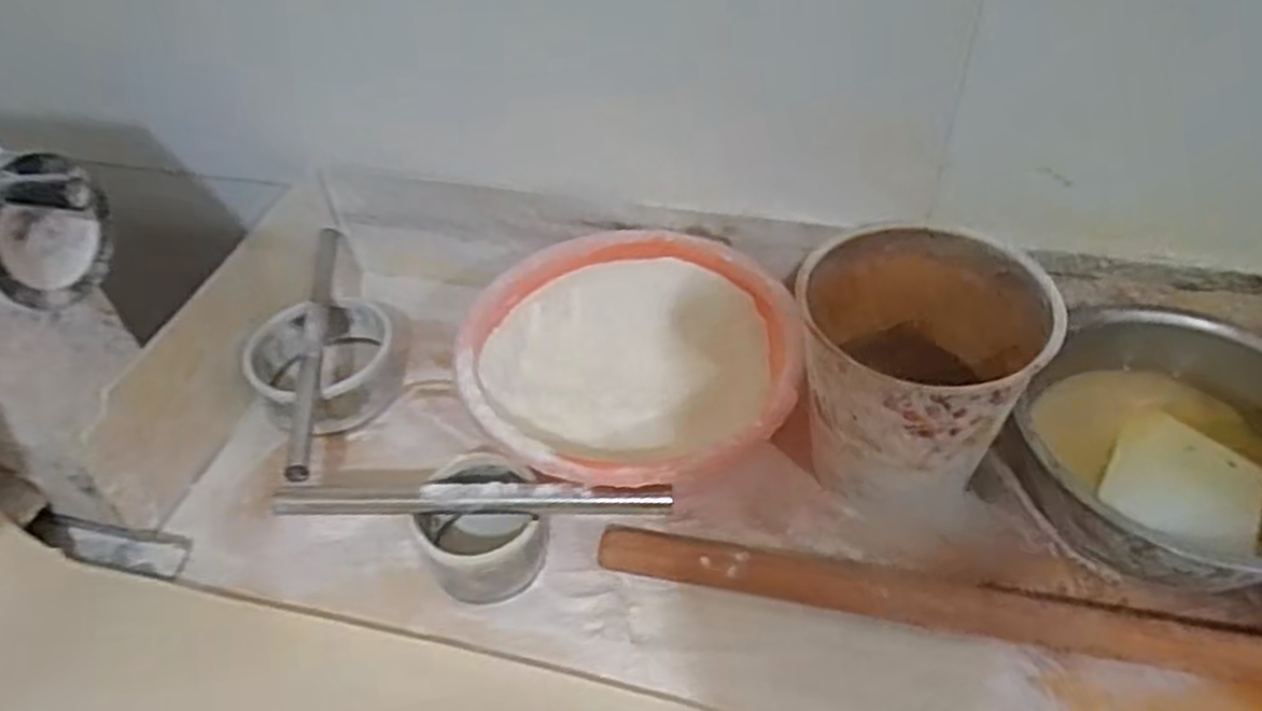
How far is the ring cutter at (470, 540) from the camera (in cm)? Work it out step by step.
Edges: (480, 452), (480, 604)
True size across the view ≈ 11.9 cm
Size in pixels = 604 - 452 = 152 px
Focal length ≈ 850 px
Distance from the camera = focal length × true size / size in pixels = 850 × 11.9 / 152 = 66.5 cm
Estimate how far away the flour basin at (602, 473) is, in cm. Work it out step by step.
Edges: (454, 358), (804, 358)
True size across the view ≈ 30.4 cm
Size in pixels = 804 - 454 = 350 px
Distance from the camera = focal length × true size / size in pixels = 850 × 30.4 / 350 = 73.8 cm
